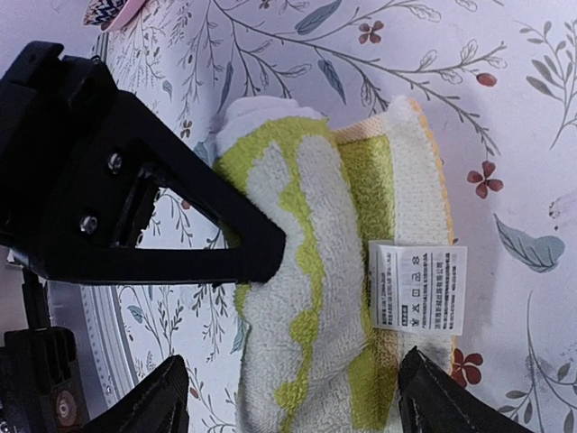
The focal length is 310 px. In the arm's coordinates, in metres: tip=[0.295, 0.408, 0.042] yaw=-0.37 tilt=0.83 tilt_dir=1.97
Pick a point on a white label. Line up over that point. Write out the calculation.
White label: pixel (417, 281)
Where the gripper would land: (294, 371)
Gap right in the picture ~ 0.036 m
Gap up in the picture ~ 0.029 m
Picture right, in the arm's axes = (cos(yaw), sin(yaw)) = (cos(-0.37), sin(-0.37)) = (0.932, -0.362)
Picture up, in the arm's axes = (-sin(yaw), cos(yaw)) = (0.362, 0.932)
Move = gap right * picture right + gap up * picture up = 0.036 * (0.932, -0.362) + 0.029 * (0.362, 0.932) = (0.044, 0.014) m
New position = tip + move = (0.295, 0.408) + (0.044, 0.014) = (0.339, 0.422) m
Length of the move = sqrt(0.044**2 + 0.014**2) = 0.046 m
Lined up before moving (within 0.02 m)? 0.046 >= 0.02, so no
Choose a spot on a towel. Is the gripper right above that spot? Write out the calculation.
Towel: pixel (339, 189)
Where the gripper would land: (294, 371)
Gap right in the picture ~ 0.014 m
Gap up in the picture ~ 0.060 m
Picture right, in the arm's axes = (cos(yaw), sin(yaw)) = (cos(-0.37), sin(-0.37)) = (0.932, -0.362)
Picture up, in the arm's axes = (-sin(yaw), cos(yaw)) = (0.362, 0.932)
Move = gap right * picture right + gap up * picture up = 0.014 * (0.932, -0.362) + 0.060 * (0.362, 0.932) = (0.035, 0.051) m
New position = tip + move = (0.295, 0.408) + (0.035, 0.051) = (0.330, 0.459) m
Length of the move = sqrt(0.035**2 + 0.051**2) = 0.062 m
Lined up (within 0.02 m)? 0.062 >= 0.02, so no
